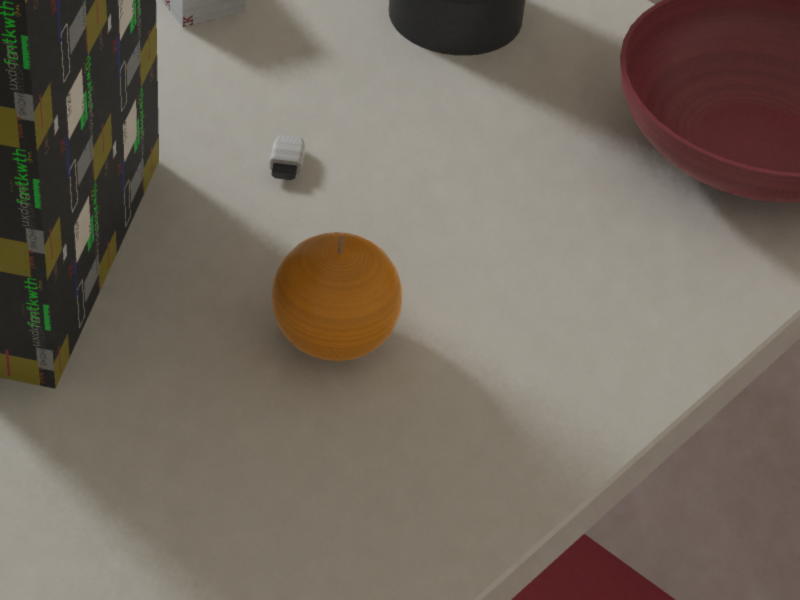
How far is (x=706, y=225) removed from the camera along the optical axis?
1.100 metres

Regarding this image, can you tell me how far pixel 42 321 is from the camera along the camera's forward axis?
936 mm

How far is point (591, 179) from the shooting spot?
112.1cm

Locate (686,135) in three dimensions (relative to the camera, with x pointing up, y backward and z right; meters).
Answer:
(0.101, -1.150, 0.175)

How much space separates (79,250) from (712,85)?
1.434 feet

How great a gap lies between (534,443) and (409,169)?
22.0 centimetres

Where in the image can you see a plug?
[287, 157]

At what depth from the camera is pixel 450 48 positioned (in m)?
1.194

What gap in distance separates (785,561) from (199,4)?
0.796 meters

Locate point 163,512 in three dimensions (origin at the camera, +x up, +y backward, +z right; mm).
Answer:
(-104, -919, -116)

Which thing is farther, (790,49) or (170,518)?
(790,49)

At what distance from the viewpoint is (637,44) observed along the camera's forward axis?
1.151 metres

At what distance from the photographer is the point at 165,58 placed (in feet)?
3.848

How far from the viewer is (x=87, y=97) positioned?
36.36 inches

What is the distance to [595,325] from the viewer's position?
1034 millimetres

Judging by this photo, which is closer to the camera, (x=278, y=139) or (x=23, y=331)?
(x=23, y=331)

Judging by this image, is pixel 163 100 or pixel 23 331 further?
pixel 163 100

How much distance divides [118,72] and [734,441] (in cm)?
83.5
